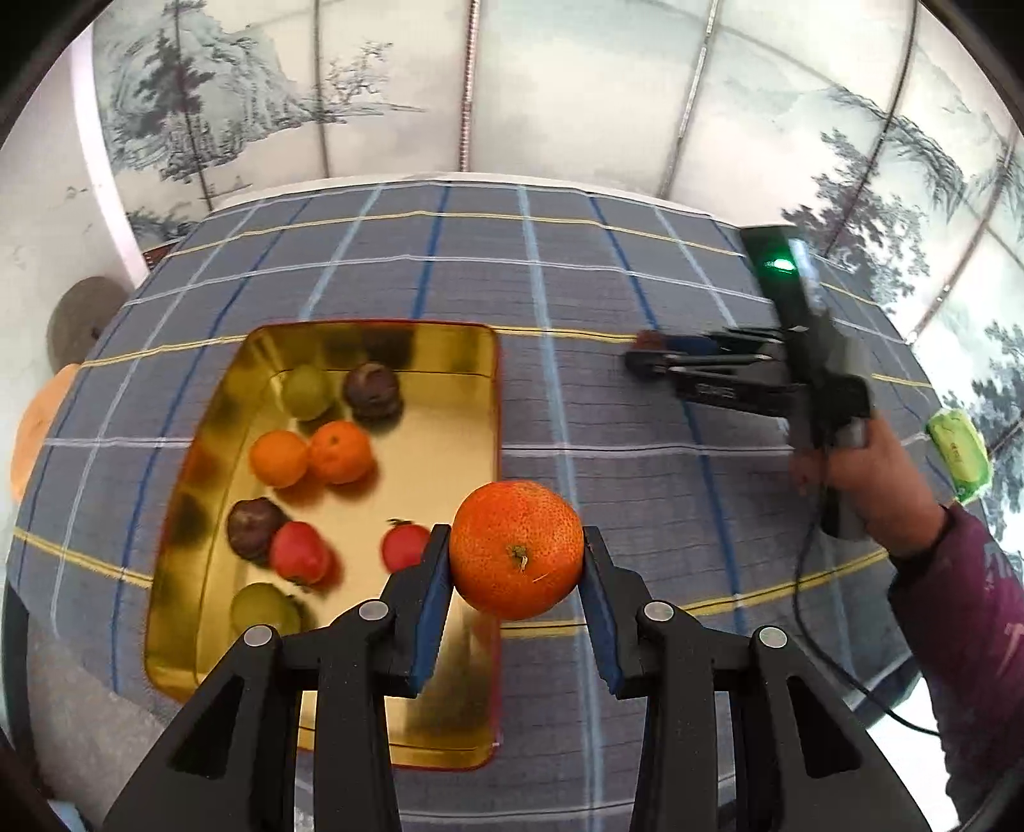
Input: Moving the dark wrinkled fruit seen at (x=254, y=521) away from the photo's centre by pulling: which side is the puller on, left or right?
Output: Left
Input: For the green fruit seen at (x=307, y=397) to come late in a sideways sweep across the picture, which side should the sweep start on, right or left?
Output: Right
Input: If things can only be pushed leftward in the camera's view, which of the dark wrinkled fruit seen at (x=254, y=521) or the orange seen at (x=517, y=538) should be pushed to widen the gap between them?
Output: The dark wrinkled fruit
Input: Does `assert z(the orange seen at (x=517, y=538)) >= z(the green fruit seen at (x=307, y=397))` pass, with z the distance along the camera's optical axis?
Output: No
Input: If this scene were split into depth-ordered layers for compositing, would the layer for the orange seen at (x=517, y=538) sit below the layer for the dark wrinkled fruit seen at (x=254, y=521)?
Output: No
